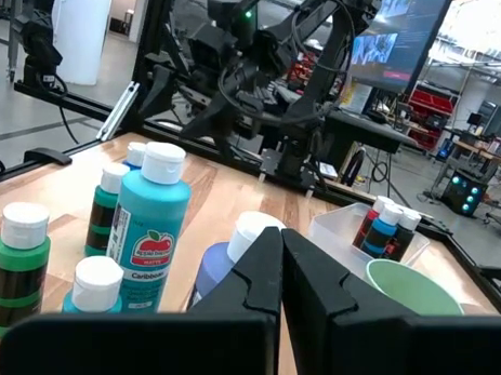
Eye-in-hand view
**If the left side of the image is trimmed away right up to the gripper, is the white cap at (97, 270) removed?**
Yes

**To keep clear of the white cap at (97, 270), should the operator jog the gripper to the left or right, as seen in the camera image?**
Right

